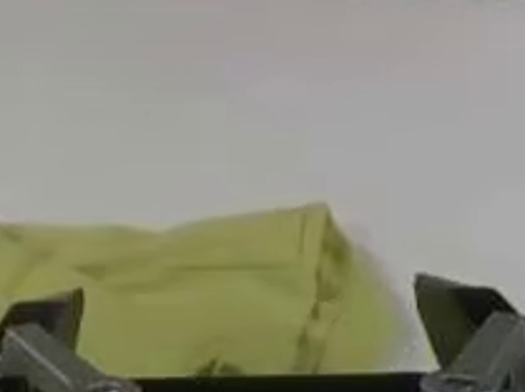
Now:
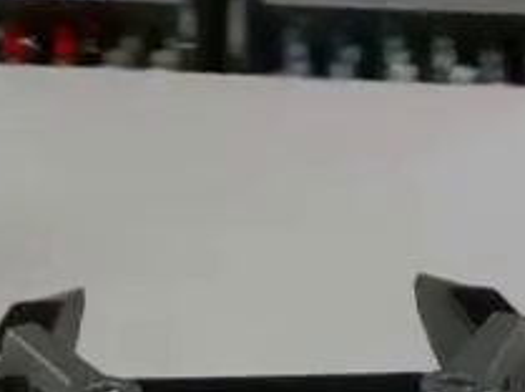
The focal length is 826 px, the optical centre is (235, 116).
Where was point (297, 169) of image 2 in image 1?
[287, 56]
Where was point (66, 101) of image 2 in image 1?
out of view
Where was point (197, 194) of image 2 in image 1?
[191, 74]
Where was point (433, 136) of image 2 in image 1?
[416, 35]
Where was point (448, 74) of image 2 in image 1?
out of view
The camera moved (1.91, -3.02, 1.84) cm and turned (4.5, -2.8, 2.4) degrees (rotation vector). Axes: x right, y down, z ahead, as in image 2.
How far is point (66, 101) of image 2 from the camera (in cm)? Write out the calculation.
Match in image 1: out of view, so can't triangulate
Depth ≈ 58.3 cm
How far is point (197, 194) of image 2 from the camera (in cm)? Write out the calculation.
Match in image 1: (191, 74)
Lens distortion: small
Without the rotation = (191, 74) rotated by (-4.5, 2.8, -2.4) degrees = (231, 140)
Shift in y = 140 − 194 = -54 px
Pixels from centre = 140 − 116 = 24 px
Depth = (focal length × move down − pixels from centre × move ahead) ÷ shift = (826 × (-3.02) − 24 × 1.84) ÷ (-54) = (-2494.52 − 44.16) ÷ (-54) = -2538.68 ÷ (-54) = 47.0 cm
